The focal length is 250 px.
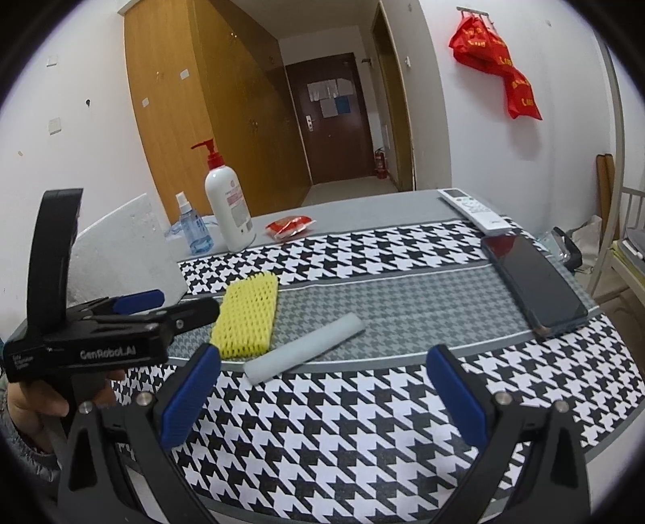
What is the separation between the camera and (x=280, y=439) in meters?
0.14

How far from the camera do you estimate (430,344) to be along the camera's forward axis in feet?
0.60

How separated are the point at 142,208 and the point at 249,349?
0.23 m

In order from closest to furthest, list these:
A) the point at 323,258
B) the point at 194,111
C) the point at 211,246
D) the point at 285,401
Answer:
the point at 285,401
the point at 323,258
the point at 211,246
the point at 194,111

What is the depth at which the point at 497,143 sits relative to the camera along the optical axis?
93.4 centimetres

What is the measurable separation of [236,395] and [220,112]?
166.2cm

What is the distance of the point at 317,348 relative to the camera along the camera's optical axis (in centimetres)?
19.7

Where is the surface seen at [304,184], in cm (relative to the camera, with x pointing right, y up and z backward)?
(-26.0, 127.5, -332.6)

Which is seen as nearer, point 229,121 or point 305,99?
point 229,121

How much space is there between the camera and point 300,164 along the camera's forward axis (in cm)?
324.4

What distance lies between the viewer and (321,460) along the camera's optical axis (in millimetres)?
125

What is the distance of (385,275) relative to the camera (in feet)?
0.89

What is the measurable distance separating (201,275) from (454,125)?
1272 mm

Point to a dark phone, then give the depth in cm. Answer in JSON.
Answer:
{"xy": [532, 282], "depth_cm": 18.5}

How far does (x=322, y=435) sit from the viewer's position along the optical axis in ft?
0.46

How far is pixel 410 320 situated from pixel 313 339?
0.09 m

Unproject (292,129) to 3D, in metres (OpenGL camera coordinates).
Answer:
(-0.422, 1.976, -2.943)

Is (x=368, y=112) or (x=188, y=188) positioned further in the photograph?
(x=368, y=112)
